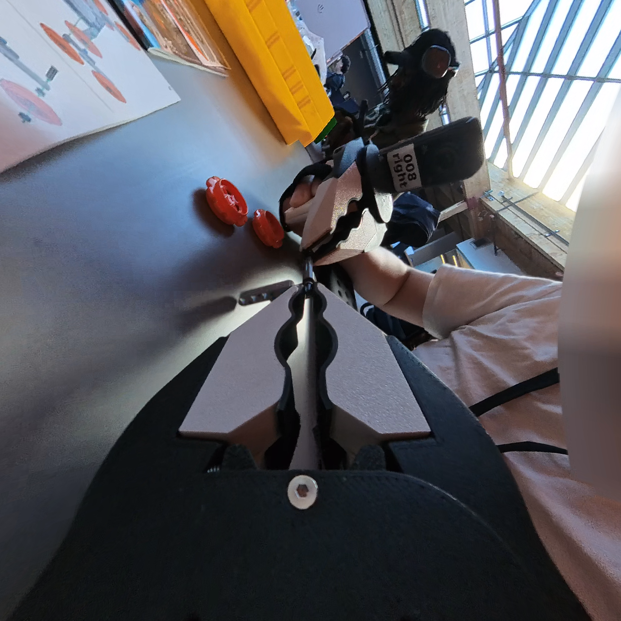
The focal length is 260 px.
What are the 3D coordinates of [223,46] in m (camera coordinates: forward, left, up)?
(0.397, 0.133, 0.402)

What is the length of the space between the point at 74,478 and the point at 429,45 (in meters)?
1.315

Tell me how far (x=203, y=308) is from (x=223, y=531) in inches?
4.72

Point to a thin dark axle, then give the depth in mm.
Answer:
(308,268), 160 mm

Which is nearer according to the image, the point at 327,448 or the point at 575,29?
the point at 327,448

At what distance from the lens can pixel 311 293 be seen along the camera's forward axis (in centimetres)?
13.4

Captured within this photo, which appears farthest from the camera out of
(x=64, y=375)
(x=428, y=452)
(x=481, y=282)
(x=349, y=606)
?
(x=481, y=282)

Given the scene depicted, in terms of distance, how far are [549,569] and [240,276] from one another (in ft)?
0.620

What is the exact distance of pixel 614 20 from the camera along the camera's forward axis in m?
3.823

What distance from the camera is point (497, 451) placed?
6.0 cm

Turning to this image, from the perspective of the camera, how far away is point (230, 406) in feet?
0.233

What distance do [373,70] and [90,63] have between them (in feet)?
20.941

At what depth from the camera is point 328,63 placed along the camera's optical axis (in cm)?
303.0

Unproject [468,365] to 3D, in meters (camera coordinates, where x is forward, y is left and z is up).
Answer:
(0.322, -0.195, -0.069)

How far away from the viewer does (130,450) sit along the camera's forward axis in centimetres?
6.1

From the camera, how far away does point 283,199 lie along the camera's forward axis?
26.6cm

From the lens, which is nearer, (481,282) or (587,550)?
(587,550)

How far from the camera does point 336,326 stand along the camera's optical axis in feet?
0.329
